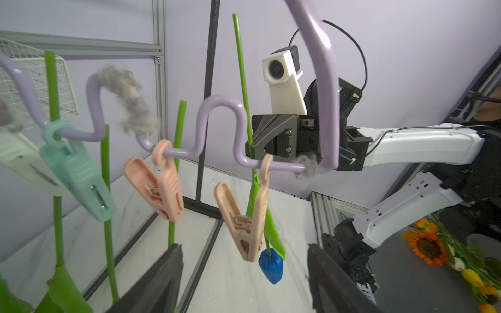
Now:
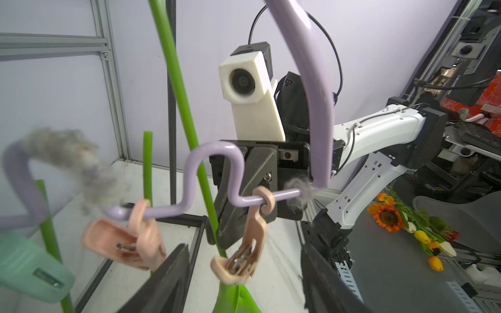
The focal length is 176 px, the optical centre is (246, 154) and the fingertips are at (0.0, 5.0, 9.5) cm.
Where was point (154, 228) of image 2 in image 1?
[173, 172]
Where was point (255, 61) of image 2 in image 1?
[284, 55]
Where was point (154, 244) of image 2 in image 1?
[172, 187]
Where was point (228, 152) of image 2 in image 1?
[232, 103]
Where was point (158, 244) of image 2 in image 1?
[176, 191]
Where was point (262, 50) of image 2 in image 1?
[290, 49]
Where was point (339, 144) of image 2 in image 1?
[366, 139]
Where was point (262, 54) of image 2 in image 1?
[290, 52]
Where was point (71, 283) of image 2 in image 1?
[112, 210]
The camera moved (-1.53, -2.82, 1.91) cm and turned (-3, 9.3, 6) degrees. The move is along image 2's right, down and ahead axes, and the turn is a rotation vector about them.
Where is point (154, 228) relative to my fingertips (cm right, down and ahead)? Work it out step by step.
Match in image 1: (173, 172)
Lens distortion: small
Corrected for the turn = (173, 172) rotated by (3, -9.3, -6) degrees = (139, 174)
Shift in y = 174 - 228 = -54 px
Pixels from centre = 174 - 154 = 20 px
Depth = (focal length * move down - pixels from centre * move ahead) / shift = (176 * (-2.82) - 20 * 1.91) / (-54) = (-496.32 - 38.2) / (-54) = -534.52 / (-54) = 9.9 cm
Right of the camera ~ -5.2 cm
Down from the camera ~ 3.9 cm
Offset = (right, down, depth) - fingertips = (-5.2, 3.9, 9.9) - (0.0, 5.0, 9.5) = (-5.2, -1.1, 0.4) cm
If I closed now, would that point be between the fingertips? no
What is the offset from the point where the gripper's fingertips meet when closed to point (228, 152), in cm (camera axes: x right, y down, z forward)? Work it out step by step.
Match in image 1: (232, 103)
Lens distortion: small, but non-square pixels can throw off triangulation
Depth ~ 7.7 cm
Right of the camera = (x - centre x) * depth / focal length = (228 - 246) * 7.7 / 176 = -0.8 cm
Down from the camera = (y - centre y) * depth / focal length = (152 - 154) * 7.7 / 176 = -0.1 cm
Offset = (right, down, depth) - fingertips = (-0.8, -0.1, 7.7) - (0.0, 5.0, 9.5) = (-0.8, -5.1, -1.8) cm
If I closed now, would that point be between the fingertips? no
